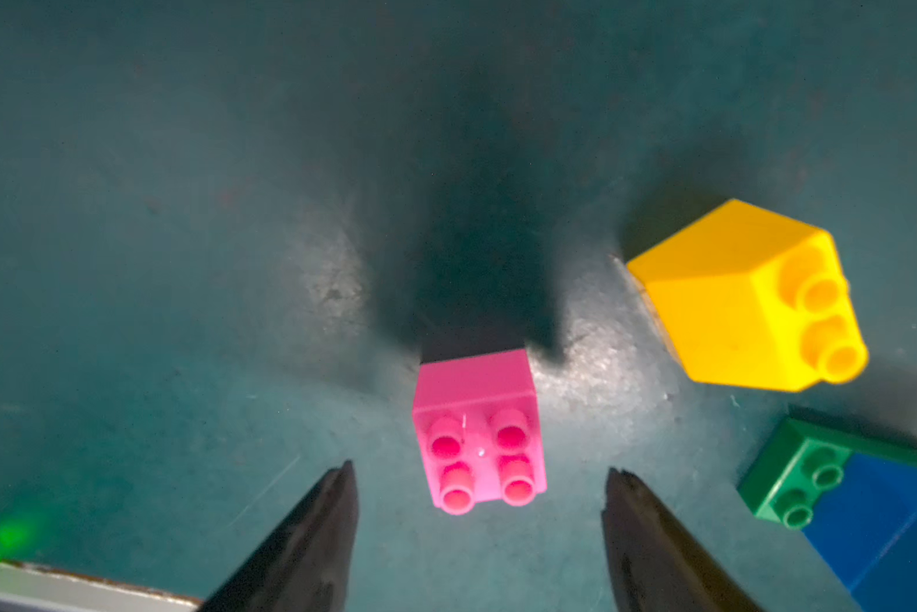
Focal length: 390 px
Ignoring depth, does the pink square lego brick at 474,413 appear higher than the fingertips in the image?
yes
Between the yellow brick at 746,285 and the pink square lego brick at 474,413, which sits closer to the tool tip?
pink square lego brick
